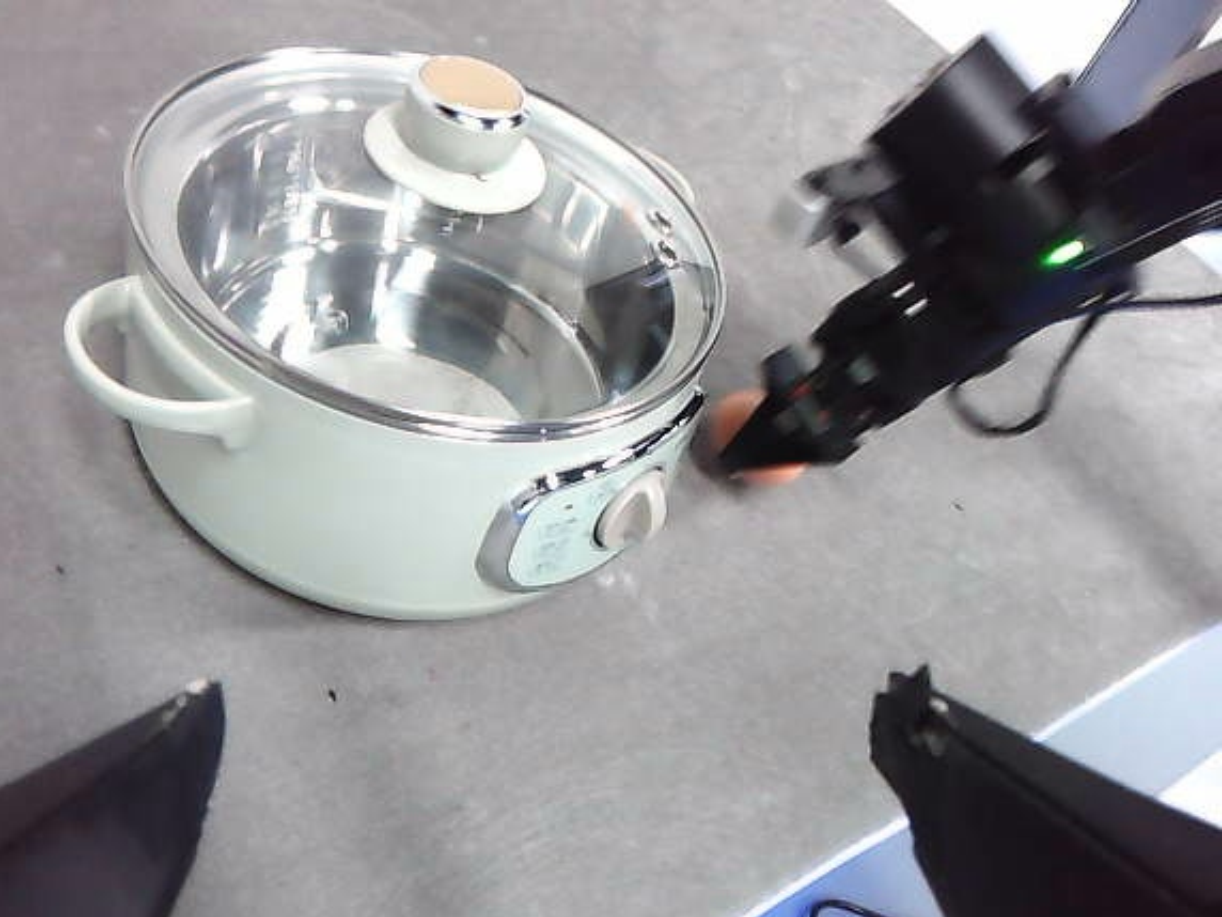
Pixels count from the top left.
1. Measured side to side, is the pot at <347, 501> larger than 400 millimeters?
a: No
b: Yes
a: No
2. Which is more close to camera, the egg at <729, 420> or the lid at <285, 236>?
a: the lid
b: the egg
a: the lid
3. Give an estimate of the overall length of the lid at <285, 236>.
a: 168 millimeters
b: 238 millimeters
b: 238 millimeters
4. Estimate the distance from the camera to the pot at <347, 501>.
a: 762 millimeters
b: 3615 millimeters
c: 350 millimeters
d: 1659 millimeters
c: 350 millimeters
